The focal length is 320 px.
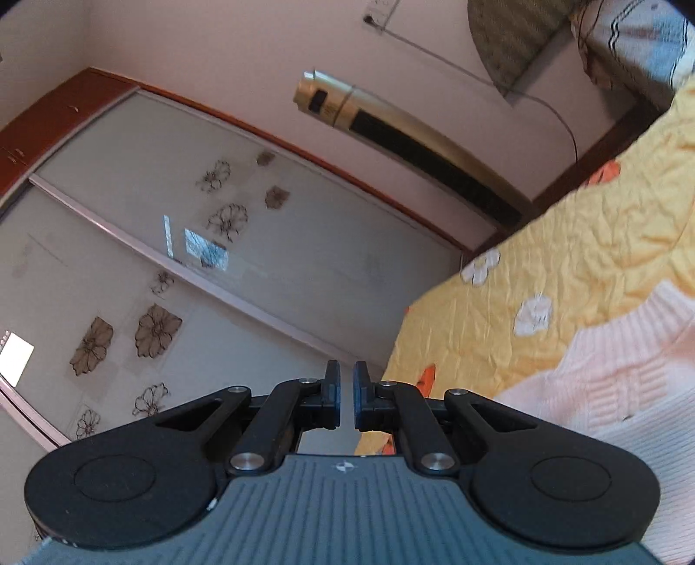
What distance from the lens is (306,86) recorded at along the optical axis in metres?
0.704

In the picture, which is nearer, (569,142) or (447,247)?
(569,142)

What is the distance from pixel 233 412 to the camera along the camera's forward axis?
77 millimetres

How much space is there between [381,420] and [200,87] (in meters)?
1.694

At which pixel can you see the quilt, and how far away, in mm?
(565, 261), 361 mm

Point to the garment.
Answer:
(630, 383)

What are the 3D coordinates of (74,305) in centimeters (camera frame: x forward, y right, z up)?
(79.5, -88.7, -4.6)

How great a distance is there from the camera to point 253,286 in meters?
1.059

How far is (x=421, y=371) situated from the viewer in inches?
23.32

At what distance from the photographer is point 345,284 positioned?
3.950 feet

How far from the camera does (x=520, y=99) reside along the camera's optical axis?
861 mm

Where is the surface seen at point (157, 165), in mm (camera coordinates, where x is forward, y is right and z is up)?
(1105, -768, 520)

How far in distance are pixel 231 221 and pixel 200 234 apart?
0.430 ft

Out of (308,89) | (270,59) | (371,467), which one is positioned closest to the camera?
(371,467)

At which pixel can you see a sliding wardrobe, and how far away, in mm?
(174, 239), 1014 mm

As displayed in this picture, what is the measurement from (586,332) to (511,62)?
3.234 feet

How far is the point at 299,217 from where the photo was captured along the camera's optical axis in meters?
1.254

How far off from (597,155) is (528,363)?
101.7cm

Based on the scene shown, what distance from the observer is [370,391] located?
0.325ft

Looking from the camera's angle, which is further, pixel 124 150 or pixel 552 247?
pixel 124 150
